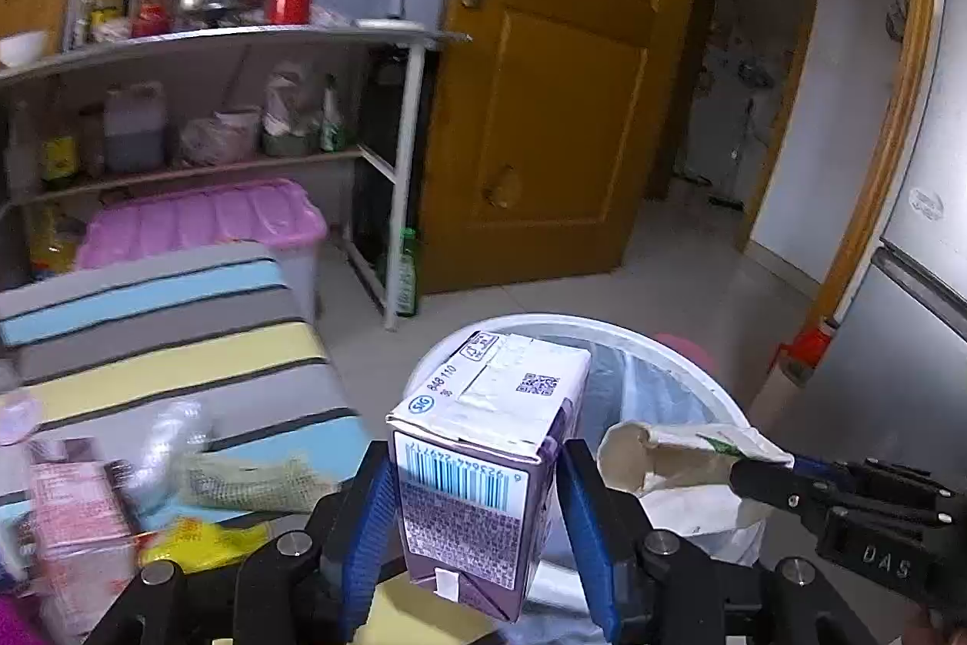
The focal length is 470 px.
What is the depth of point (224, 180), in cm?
103.7
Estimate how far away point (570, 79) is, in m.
1.163
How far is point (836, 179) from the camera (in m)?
1.751
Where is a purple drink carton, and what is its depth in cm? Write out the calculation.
Pixel: (478, 435)
Edges: (390, 444), (550, 487)
Size in pixels = √((550 - 390)² + (487 - 444)²) = 166 px
Physical size ≈ 3.7 cm
Distance = focal length · physical size / size in pixels = 470 · 3.7 / 166 = 10.5 cm
